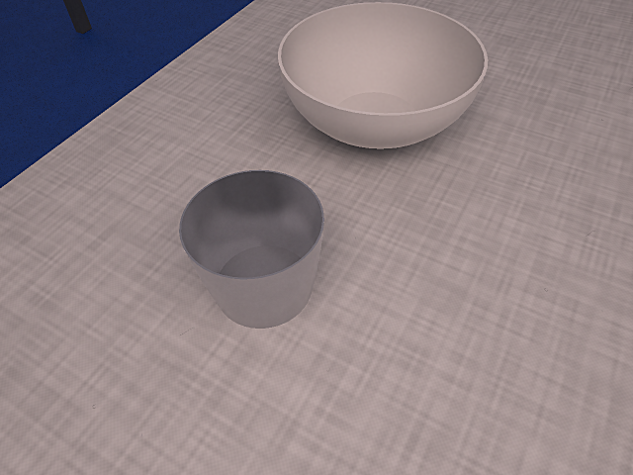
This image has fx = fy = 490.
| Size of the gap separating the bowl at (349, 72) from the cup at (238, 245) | 6.8 cm |
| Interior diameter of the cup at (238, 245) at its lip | 7.4 cm |
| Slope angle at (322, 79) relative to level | 43° |
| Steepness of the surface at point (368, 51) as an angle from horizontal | 51° |
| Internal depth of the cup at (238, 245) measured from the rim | 6.0 cm |
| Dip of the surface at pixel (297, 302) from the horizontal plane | 81° |
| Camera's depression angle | 51° |
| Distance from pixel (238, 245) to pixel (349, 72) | 20.1 cm |
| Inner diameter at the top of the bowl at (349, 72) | 14.8 cm |
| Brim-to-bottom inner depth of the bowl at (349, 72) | 5.9 cm |
